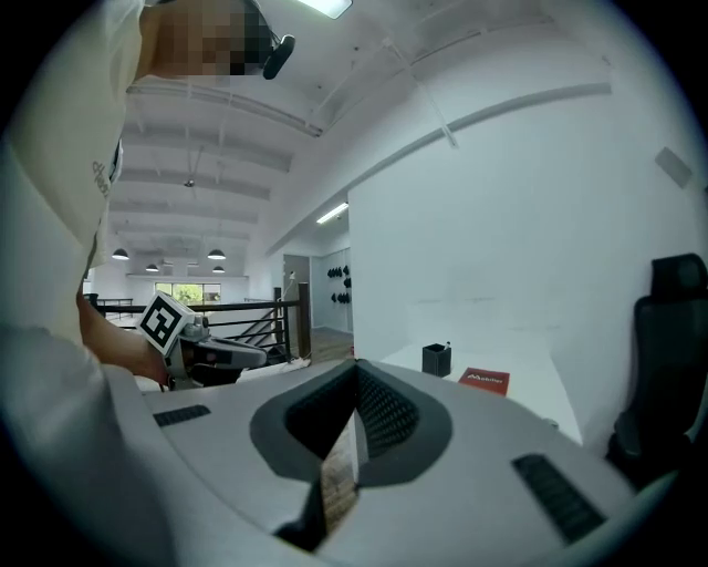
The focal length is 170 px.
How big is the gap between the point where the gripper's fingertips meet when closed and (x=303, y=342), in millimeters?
2356

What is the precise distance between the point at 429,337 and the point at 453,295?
287 millimetres

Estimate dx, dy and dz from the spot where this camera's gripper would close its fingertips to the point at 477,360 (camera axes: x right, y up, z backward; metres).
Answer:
(0.579, -0.308, -0.530)

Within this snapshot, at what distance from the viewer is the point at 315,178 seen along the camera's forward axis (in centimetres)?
185.9

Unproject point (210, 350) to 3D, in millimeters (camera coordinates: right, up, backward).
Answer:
(-208, -97, -187)

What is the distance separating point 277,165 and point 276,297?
249.4 centimetres

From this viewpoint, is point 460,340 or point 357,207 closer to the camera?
point 460,340

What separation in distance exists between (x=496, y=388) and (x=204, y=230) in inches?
250.30

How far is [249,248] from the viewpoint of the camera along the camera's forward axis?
16.566 feet

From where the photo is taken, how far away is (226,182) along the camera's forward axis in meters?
2.776

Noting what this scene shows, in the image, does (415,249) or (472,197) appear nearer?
(472,197)

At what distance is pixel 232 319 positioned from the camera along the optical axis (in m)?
2.220

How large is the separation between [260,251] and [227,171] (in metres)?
1.984

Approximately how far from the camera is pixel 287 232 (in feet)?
8.091

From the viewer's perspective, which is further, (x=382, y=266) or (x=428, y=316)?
(x=382, y=266)

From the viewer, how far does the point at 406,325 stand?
3.435 feet

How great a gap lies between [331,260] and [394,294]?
11.372ft

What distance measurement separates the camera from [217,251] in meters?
3.627

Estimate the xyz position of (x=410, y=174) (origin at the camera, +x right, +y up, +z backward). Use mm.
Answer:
(389, 752, -1007)

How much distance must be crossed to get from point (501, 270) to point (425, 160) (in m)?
0.841

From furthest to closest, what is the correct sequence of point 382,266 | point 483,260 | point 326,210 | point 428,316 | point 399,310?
1. point 326,210
2. point 382,266
3. point 399,310
4. point 428,316
5. point 483,260

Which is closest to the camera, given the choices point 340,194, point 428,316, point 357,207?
point 428,316

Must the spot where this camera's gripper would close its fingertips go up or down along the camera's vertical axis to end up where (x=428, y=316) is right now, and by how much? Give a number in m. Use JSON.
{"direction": "down", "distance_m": 0.144}

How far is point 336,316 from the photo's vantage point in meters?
4.272

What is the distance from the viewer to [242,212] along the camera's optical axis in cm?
393.7

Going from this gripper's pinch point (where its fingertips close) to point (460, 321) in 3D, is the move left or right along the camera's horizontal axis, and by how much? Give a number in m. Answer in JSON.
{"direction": "right", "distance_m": 0.576}

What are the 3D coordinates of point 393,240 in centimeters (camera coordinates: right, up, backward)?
(26.9, 29.4, -113.0)
